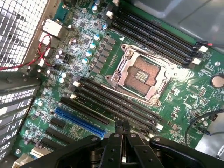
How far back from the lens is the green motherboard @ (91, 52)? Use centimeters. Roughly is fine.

around 22 cm

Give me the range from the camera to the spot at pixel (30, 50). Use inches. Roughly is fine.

around 8 in

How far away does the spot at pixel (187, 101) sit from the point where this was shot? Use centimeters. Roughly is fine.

around 23 cm

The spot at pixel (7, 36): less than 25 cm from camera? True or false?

true

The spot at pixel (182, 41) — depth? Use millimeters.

around 212 mm

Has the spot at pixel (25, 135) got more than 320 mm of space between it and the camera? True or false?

false

